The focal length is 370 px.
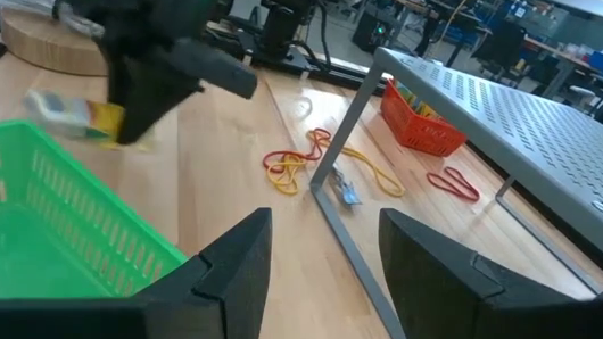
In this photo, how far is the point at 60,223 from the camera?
0.222 metres

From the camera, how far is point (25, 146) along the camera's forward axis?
0.711 ft

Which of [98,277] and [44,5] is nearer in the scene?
[98,277]

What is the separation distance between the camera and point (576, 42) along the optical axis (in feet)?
12.249

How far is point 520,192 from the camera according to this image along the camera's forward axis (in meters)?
0.599

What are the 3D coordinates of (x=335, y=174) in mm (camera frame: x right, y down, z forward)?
(38, 6, 417)

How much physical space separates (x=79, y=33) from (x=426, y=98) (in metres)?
0.377

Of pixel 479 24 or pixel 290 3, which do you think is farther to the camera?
pixel 479 24

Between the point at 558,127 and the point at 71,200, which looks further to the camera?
the point at 558,127

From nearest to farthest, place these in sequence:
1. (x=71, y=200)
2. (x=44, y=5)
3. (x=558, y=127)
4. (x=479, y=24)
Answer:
(x=71, y=200)
(x=558, y=127)
(x=44, y=5)
(x=479, y=24)

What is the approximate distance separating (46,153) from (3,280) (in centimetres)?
7.2

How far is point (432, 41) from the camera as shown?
406.0cm

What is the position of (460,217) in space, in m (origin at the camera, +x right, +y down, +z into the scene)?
(0.195, 0.059, 0.456)

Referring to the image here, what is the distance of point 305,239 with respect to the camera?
320 millimetres

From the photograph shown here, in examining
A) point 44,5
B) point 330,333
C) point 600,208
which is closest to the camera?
point 600,208

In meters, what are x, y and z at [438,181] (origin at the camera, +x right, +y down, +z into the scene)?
(0.192, 0.016, 0.519)

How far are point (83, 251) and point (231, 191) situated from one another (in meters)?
0.137

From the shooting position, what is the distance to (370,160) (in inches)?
19.26

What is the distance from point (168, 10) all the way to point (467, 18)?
4.385m

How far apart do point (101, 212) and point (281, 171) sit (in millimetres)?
211

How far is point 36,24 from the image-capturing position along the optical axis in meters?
0.383

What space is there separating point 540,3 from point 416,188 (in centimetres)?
448.6

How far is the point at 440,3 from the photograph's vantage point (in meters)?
3.881
